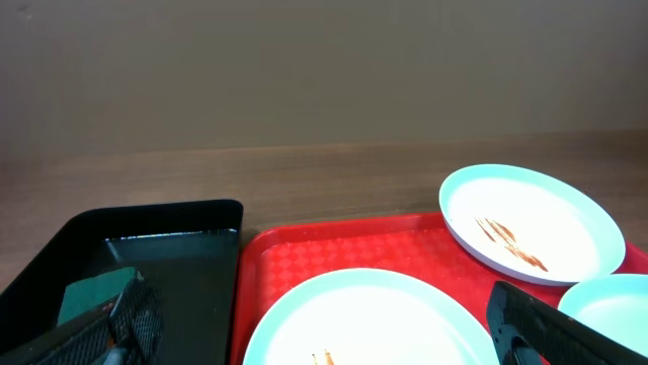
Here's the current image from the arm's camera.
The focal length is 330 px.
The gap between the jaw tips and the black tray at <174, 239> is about 332 millimetres.
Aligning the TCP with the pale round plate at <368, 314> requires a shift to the right.
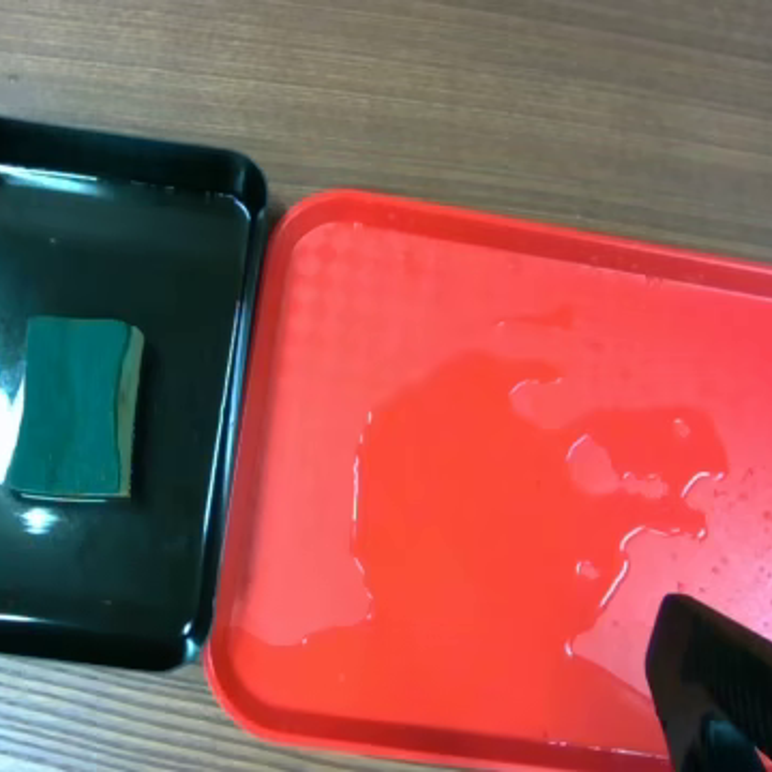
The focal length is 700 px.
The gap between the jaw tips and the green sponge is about 279 millimetres.
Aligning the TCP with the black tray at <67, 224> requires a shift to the left.
